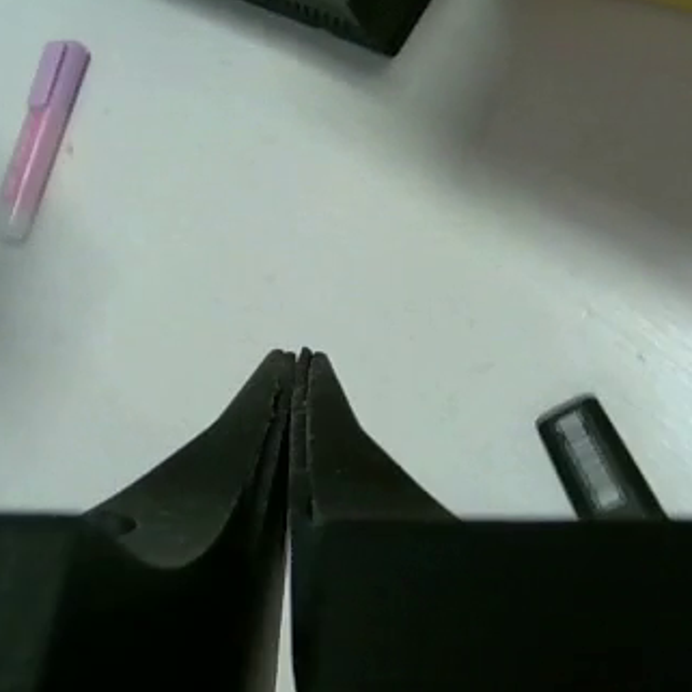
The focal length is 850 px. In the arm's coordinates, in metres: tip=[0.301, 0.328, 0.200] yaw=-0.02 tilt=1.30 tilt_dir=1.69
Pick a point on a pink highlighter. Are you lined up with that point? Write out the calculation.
Pink highlighter: pixel (65, 61)
Where the gripper would land, going straight down: (539, 500)
Gap right in the image ≈ -0.238 m
Gap up in the image ≈ 0.247 m
Image right, in the arm's axes = (cos(yaw), sin(yaw)) = (cos(-0.02), sin(-0.02)) = (1.000, -0.020)
Image up, in the arm's axes = (-sin(yaw), cos(yaw)) = (0.020, 1.000)
Move = gap right × image right + gap up × image up = -0.238 × (1.000, -0.020) + 0.247 × (0.020, 1.000) = (-0.233, 0.252) m
Target = tip + move = (0.301, 0.328) + (-0.233, 0.252) = (0.068, 0.580) m
Distance to move = √((-0.233)² + 0.252²) = 0.343 m
Lined up (within 0.02 m)? 0.343 ≥ 0.02, so no
